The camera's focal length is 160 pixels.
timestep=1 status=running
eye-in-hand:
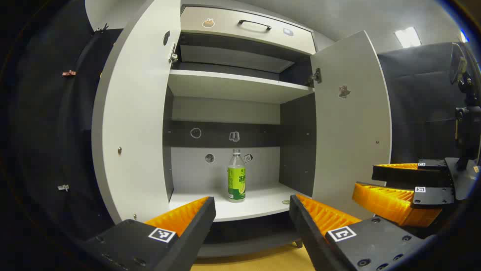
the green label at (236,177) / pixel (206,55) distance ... 0.537 meters.
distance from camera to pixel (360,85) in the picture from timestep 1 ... 0.303 meters.
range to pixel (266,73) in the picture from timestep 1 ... 0.714 meters.
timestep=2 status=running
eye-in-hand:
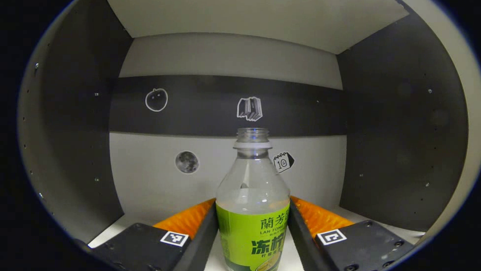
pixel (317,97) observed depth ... 0.273 meters.
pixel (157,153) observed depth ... 0.233 meters.
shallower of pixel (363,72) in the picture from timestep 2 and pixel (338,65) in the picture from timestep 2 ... Pixel (363,72) in the picture from timestep 2.
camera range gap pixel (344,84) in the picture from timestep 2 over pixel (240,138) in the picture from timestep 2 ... 0.166 meters.
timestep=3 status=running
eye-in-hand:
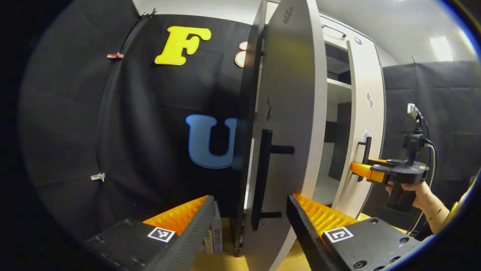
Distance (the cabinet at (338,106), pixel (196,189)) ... 0.914 meters.
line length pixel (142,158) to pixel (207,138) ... 0.367 meters.
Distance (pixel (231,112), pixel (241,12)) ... 0.852 meters.
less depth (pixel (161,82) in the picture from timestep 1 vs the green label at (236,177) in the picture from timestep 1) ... Pixel (161,82) in the picture from timestep 1.
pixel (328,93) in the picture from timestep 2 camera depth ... 0.278 meters.
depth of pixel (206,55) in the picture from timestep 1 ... 0.553 meters.
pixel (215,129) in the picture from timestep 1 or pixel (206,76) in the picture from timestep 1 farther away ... Pixel (215,129) in the picture from timestep 1.
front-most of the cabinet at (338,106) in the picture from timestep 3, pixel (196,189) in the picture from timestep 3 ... The cabinet at (338,106) in the picture from timestep 3.
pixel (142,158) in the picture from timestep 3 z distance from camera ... 0.677 meters.
